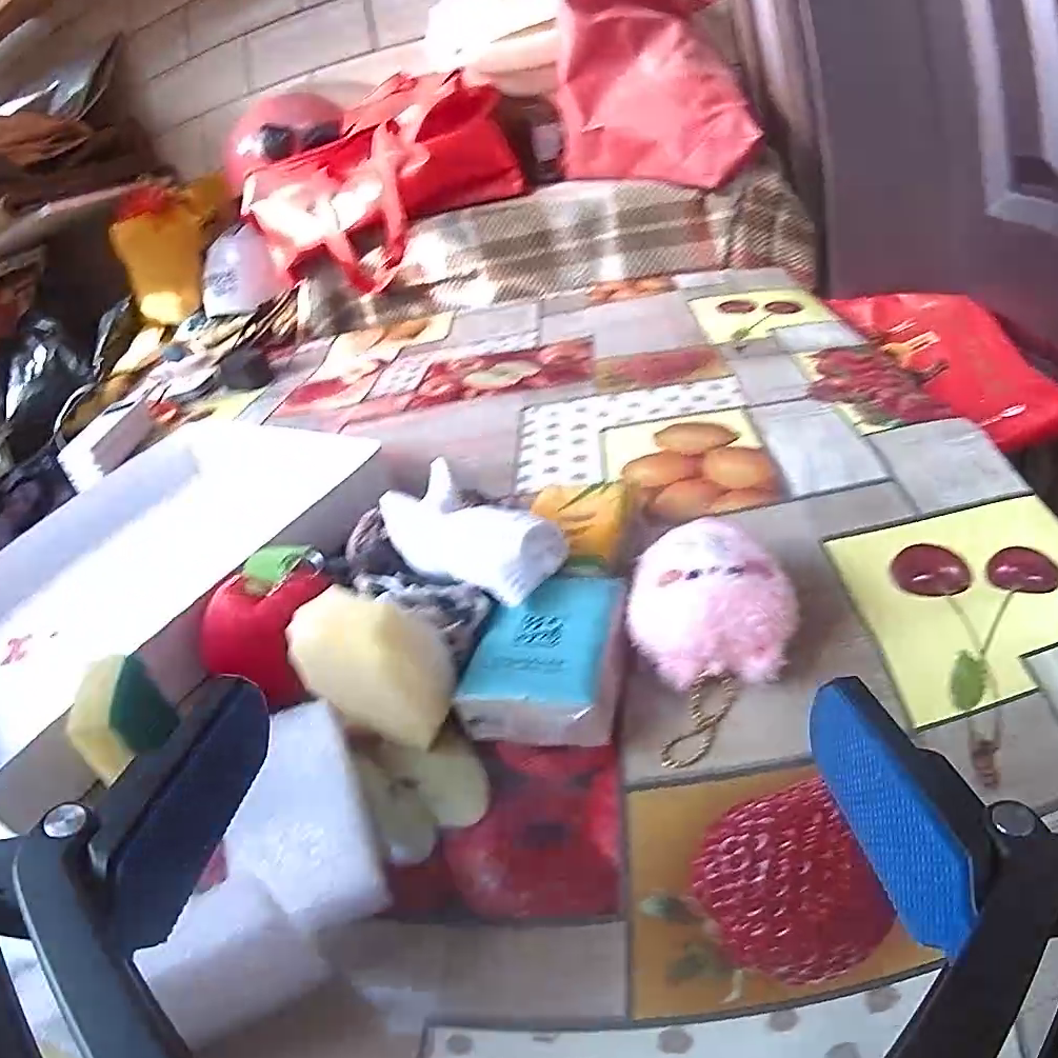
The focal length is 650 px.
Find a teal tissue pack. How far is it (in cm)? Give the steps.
Position in the image: (546, 655)
Opposite edges: (475, 650), (625, 661)
Size in pixels = √((625 − 475)² + (661 − 650)²) = 150 px
Physical size ≈ 5.5 cm
Distance from the camera = focal length × physical size ÷ size in pixels = 650 × 5.5 ÷ 150 = 23.8 cm
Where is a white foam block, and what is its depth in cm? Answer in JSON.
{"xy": [303, 822], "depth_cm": 18.6}
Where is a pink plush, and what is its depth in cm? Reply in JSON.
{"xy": [710, 606], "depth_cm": 21.9}
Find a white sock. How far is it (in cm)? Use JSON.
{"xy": [484, 544], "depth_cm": 25.0}
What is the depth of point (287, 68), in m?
1.019
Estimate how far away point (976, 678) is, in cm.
19.6
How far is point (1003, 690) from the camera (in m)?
0.187
